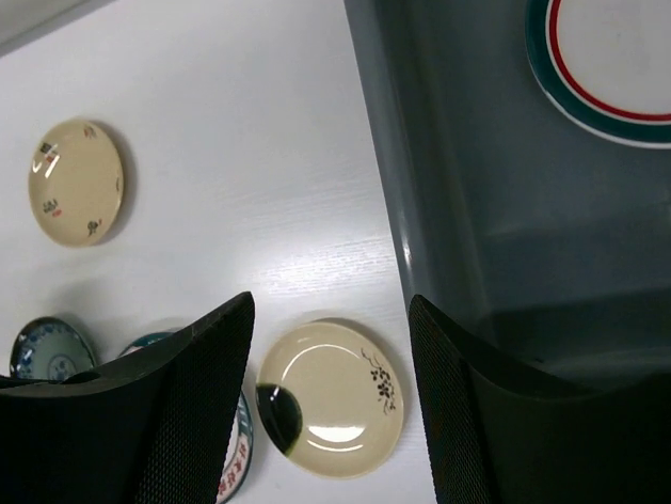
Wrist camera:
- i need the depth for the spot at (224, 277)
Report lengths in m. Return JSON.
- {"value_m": 0.449}
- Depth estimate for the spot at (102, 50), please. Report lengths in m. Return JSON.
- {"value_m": 0.495}
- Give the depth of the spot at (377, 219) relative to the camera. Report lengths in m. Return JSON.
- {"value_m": 0.389}
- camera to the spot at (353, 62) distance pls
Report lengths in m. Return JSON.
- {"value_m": 0.390}
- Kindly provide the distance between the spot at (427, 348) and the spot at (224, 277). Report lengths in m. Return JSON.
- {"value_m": 0.365}
